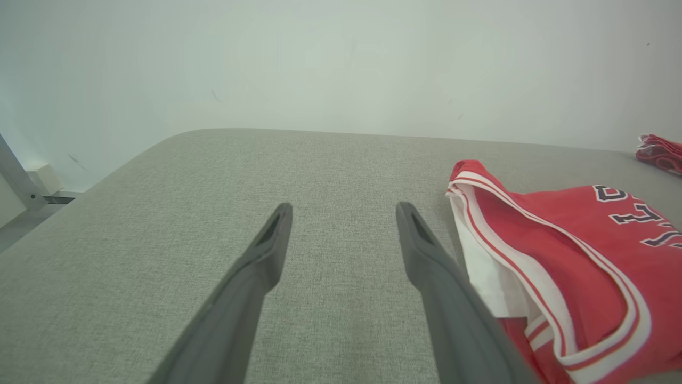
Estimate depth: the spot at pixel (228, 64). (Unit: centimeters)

58.1

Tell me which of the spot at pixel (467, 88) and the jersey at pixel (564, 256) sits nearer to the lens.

jersey at pixel (564, 256)

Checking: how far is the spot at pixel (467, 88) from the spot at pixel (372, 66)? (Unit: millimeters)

233

